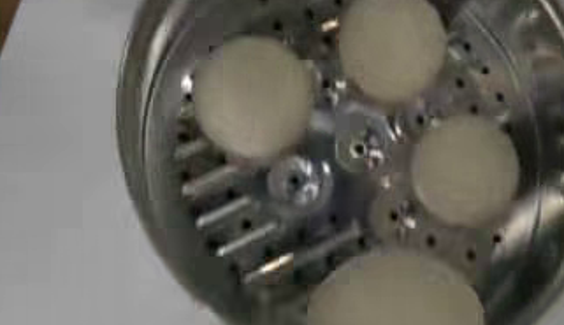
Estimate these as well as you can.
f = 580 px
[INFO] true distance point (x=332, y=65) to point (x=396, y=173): 3 inches.
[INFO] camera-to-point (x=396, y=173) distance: 16 inches.
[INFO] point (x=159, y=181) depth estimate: 14 inches.
